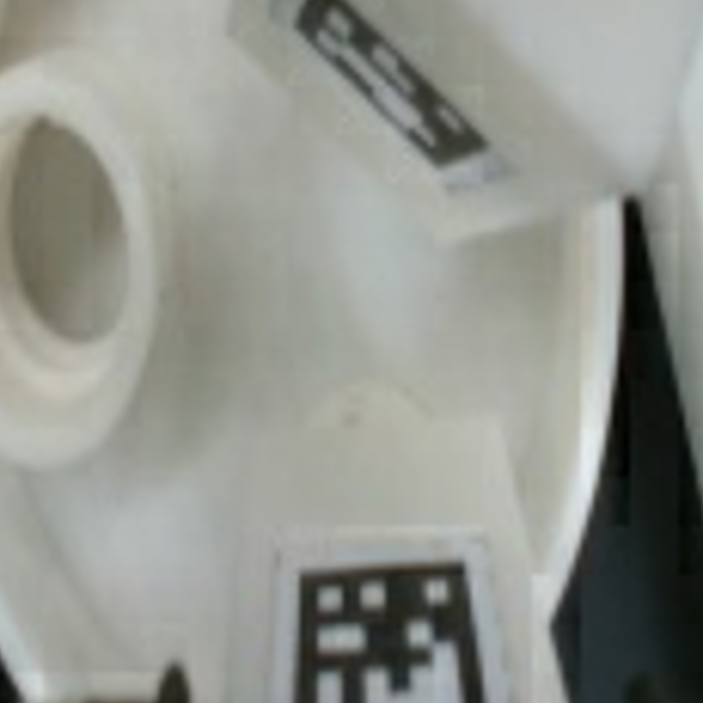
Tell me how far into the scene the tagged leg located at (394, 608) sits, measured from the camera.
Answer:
9.4 cm
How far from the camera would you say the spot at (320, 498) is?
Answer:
10.7 cm
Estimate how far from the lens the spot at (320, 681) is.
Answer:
8.9 cm
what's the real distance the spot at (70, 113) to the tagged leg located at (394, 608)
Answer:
6.5 cm
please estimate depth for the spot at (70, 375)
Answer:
14.5 cm
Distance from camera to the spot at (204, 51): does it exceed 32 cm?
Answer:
no
